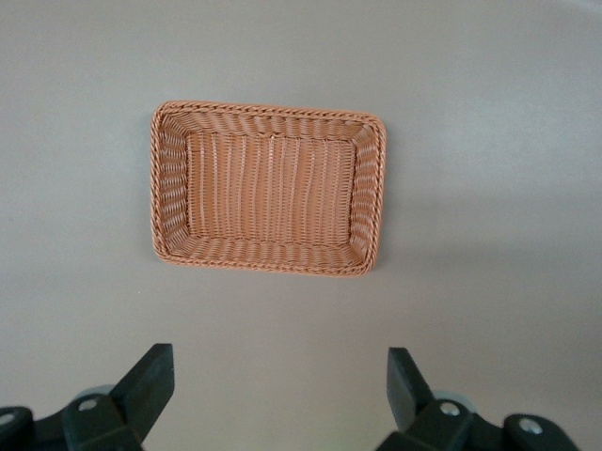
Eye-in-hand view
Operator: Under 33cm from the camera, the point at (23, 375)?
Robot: no
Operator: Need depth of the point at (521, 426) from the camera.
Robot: Roughly 9.7cm from the viewpoint.
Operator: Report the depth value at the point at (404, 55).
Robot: I'd estimate 56.8cm.
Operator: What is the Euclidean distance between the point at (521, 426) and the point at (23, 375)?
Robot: I'd say 83.0cm.
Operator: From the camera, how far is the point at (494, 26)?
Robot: The depth is 56.0cm.
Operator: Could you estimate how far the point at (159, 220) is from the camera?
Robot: About 55.5cm.
